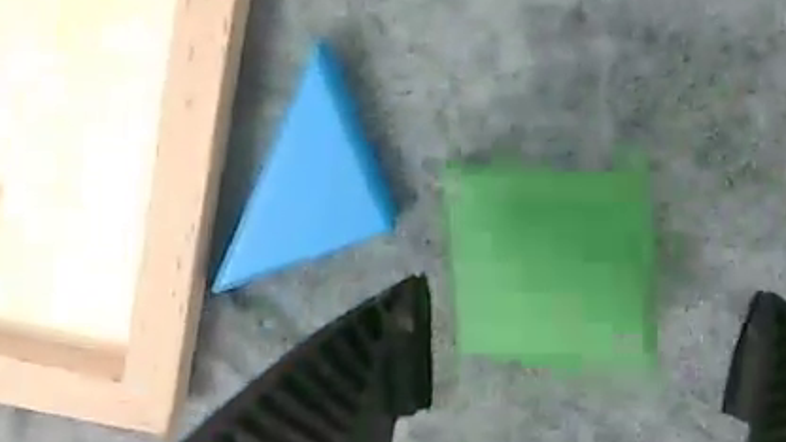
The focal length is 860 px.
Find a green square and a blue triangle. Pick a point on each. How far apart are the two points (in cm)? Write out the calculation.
Green square: pixel (552, 246), depth ~ 14.5 cm
Blue triangle: pixel (322, 195), depth ~ 14.3 cm
Difference across the image ~ 4.0 cm
Depth difference = 14.5 - 14.3 = 0.2 cm
Straight-line distance = sqrt(difference across the image**2 + depth difference**2) = sqrt(4.0**2 + 0.2**2) = 4.0 cm
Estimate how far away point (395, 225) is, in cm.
15.3
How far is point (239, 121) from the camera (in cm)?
14.9
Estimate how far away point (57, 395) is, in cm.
15.0
